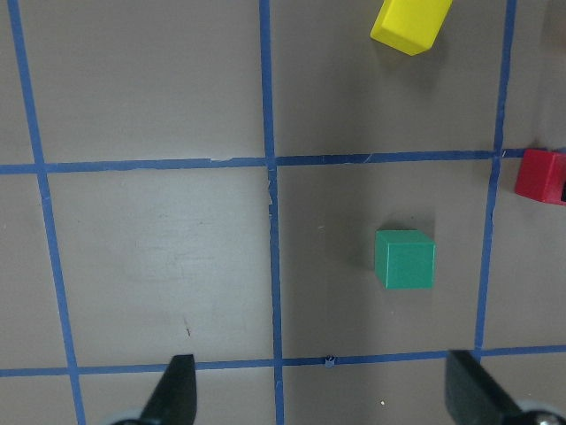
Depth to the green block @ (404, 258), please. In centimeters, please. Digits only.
41.2
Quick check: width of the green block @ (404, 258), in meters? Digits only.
0.065
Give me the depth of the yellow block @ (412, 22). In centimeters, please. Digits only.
36.0
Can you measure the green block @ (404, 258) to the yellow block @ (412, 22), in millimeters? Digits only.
219
